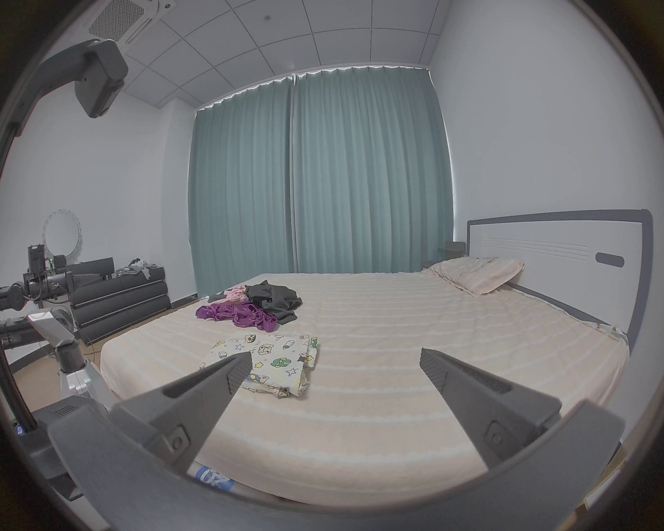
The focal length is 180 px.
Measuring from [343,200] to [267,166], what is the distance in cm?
96.2

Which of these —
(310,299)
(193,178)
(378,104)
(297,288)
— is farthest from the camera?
(193,178)

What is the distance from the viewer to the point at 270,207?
73.96 inches

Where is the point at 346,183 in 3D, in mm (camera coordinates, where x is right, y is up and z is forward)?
(147, 849, 1736)

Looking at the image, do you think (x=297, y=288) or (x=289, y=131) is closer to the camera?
(x=297, y=288)

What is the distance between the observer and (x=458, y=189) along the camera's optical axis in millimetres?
1480

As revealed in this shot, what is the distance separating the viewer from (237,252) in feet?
6.69

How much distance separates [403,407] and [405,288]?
0.84m

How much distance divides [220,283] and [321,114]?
2422 mm

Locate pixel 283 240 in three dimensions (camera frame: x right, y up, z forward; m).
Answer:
(-0.530, 0.290, 1.918)

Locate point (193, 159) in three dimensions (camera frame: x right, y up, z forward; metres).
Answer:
(-1.978, 1.531, 1.912)

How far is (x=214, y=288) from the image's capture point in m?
2.19

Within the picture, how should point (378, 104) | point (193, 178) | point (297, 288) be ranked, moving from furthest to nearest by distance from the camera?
point (193, 178) → point (378, 104) → point (297, 288)

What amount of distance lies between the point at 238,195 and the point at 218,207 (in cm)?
34.3

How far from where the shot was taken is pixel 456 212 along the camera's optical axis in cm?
158.4

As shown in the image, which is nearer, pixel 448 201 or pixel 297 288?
pixel 297 288

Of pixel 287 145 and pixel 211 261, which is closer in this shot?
pixel 287 145

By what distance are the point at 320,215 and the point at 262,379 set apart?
5.533 ft

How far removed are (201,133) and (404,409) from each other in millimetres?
3343

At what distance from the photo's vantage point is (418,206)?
169.3 centimetres

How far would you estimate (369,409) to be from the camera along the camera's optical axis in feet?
0.94

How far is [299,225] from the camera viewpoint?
1874 mm

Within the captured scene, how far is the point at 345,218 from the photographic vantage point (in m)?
1.80
